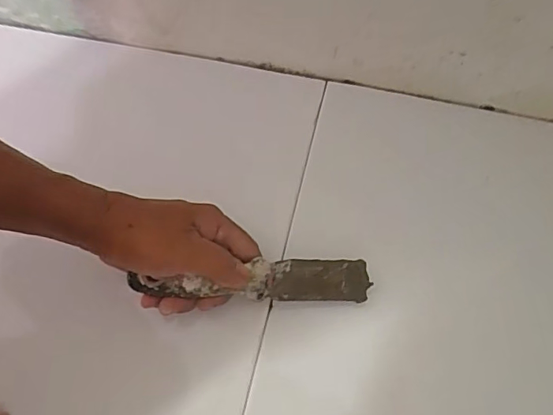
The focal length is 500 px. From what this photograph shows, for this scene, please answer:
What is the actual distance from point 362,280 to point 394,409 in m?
0.103

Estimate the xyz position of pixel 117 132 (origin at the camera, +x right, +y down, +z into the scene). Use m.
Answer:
(-0.202, -0.095, 0.642)

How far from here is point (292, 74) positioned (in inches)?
20.00

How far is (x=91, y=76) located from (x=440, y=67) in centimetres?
39.5

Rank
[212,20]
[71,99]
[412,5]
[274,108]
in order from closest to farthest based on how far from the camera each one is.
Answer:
[412,5] → [212,20] → [274,108] → [71,99]

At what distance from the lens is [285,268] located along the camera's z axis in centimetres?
40.1

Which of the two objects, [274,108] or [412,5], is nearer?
[412,5]

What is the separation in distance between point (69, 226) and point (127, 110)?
284 millimetres

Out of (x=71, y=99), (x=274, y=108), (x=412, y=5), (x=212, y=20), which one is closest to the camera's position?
(x=412, y=5)

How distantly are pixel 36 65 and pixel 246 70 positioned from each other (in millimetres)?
262

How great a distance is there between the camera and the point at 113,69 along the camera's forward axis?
57.3cm

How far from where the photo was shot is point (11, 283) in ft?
2.090

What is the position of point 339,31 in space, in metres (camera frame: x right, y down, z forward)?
(0.055, -0.155, 0.435)

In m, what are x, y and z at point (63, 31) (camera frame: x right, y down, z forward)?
(-0.230, -0.190, 0.547)

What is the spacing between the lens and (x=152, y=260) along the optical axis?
1.194 ft

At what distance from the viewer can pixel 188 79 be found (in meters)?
0.555

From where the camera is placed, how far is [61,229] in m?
0.370

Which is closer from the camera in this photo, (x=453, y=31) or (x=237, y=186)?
(x=453, y=31)

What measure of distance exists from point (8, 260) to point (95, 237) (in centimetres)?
33.2

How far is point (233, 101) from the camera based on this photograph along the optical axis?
568 millimetres

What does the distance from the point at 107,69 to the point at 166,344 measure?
0.362 meters

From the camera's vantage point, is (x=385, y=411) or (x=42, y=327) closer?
(x=385, y=411)

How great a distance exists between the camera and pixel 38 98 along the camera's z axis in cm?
62.9
